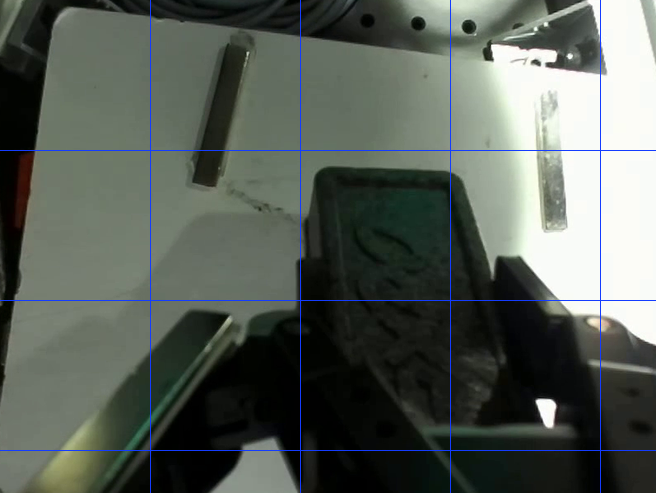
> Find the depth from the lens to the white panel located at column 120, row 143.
24.8 centimeters
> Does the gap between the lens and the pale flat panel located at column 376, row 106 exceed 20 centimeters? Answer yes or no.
yes
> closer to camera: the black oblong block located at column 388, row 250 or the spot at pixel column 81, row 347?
the black oblong block located at column 388, row 250
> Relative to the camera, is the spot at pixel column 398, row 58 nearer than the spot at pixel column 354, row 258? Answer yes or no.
no
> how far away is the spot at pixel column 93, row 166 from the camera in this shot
24.8 centimeters
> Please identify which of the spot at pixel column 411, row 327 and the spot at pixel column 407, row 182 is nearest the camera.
the spot at pixel column 411, row 327
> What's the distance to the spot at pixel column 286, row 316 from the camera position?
12.7 centimeters
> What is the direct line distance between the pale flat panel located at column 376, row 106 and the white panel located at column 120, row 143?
10.8 centimeters
